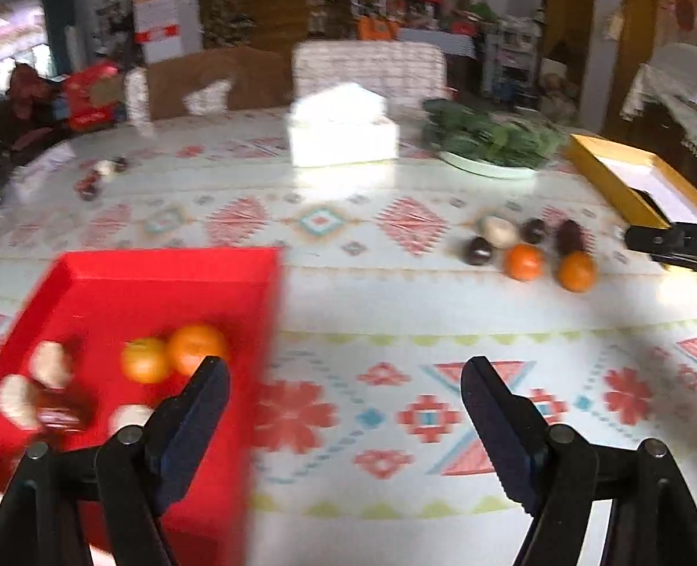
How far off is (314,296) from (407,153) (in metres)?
0.308

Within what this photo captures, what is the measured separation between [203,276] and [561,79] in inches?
150.26

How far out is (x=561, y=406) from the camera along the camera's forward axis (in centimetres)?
20.3

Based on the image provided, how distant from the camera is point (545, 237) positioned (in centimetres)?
34.0

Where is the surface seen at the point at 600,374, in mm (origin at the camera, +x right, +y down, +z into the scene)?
(191, 72, 217)

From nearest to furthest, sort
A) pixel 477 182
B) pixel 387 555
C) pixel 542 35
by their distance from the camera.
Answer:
pixel 387 555, pixel 477 182, pixel 542 35

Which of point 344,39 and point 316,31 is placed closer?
point 344,39

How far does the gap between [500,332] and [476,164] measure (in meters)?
0.263

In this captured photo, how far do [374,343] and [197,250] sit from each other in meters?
0.158

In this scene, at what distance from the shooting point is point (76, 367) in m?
0.218

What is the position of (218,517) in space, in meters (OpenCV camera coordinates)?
(-0.070, 0.130, 0.156)

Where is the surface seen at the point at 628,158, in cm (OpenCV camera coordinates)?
(53.6, -22.9, 49.4)

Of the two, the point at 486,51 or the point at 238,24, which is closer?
the point at 238,24

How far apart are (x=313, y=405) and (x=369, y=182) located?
0.951ft

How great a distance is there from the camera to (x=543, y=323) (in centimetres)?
25.7

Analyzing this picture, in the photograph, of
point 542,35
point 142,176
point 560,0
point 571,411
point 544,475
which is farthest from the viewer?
point 542,35

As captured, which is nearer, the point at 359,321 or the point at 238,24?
the point at 359,321

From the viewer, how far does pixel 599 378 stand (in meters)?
0.214

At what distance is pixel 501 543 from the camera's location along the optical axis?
0.143 meters

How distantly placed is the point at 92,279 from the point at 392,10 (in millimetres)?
3033

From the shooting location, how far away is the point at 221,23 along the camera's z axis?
2.778 meters

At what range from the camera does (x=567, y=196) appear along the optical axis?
1.346ft

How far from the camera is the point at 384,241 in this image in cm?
33.4
